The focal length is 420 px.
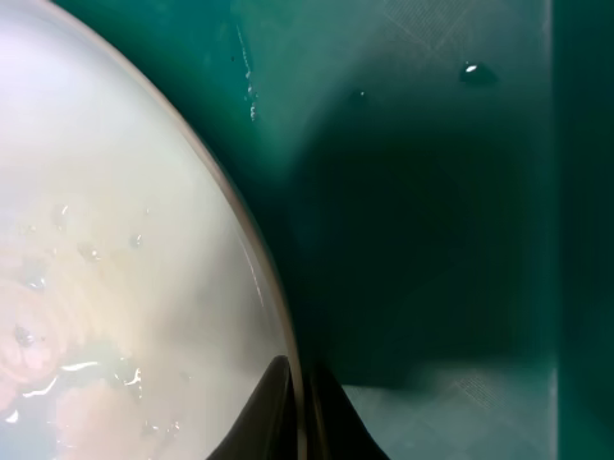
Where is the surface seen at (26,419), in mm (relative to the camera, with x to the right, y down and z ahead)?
(-84, 57, 121)

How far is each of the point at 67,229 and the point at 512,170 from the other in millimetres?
102

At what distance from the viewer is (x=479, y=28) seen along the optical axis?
7.6 cm

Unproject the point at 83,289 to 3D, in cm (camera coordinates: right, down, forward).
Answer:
(-5.7, 1.5, 10.4)

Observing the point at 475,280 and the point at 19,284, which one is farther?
the point at 19,284

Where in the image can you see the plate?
(85, 256)

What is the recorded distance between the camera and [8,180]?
0.102 metres

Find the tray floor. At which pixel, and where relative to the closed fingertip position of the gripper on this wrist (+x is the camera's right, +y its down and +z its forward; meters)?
(430, 192), offset (0.027, -0.042, -0.010)

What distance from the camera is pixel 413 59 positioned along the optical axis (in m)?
0.080

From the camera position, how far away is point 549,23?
73mm

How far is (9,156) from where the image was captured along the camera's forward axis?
0.328 feet

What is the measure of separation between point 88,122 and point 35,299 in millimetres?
51

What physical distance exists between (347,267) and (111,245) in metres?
0.056

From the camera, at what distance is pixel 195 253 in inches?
3.73

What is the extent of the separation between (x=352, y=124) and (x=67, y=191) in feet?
0.228

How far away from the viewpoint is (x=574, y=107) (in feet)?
0.245

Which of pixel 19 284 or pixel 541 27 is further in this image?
pixel 19 284

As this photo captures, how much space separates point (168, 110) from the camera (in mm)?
90
